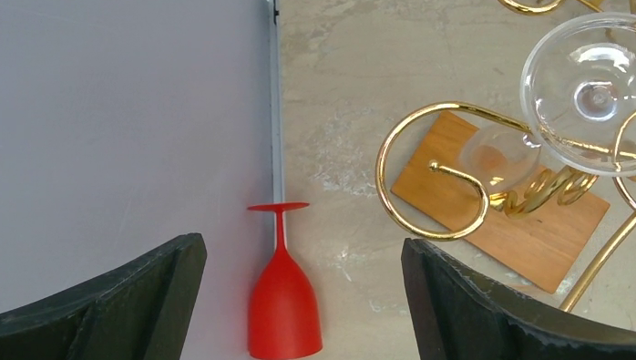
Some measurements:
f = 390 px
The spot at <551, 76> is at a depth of 16.2cm.
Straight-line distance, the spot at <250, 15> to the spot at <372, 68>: 17.9cm.
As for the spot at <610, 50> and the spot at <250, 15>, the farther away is the spot at <250, 15>.
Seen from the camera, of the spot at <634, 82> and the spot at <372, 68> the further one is the spot at <372, 68>.
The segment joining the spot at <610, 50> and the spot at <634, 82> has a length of 1.7cm.
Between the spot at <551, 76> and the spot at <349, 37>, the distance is 39.7cm.
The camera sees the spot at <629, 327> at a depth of 42.8cm.
